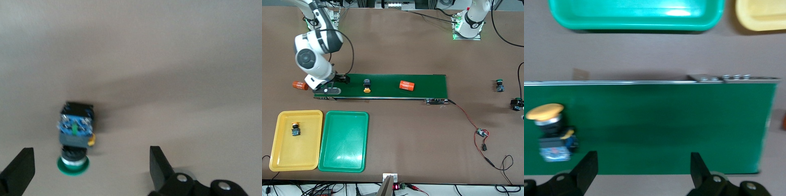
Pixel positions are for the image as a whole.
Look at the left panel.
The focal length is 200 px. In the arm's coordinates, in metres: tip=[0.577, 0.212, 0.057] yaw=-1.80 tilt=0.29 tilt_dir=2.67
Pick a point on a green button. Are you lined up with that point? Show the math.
Green button: at (74, 141)
Spot straight below the gripper: (100, 110)
Error right in the image ≈ -0.027 m
Error up in the image ≈ -0.023 m
Image right, in the arm's axes = (cos(yaw), sin(yaw)) = (cos(-1.80), sin(-1.80)) = (-0.227, -0.974)
Image up, in the arm's axes = (-sin(yaw), cos(yaw)) = (0.974, -0.227)
Move = error right * image right + error up * image up = -0.027 * (-0.227, -0.974) + (-0.023) * (0.974, -0.227) = (-0.016, 0.032) m
Target = tip + move = (0.577, 0.212) + (-0.016, 0.032) = (0.561, 0.244) m
Length of the move = sqrt((-0.016)^2 + 0.032^2) = 0.036 m
Lined up (within 0.02 m)? 0.036 >= 0.02, so no
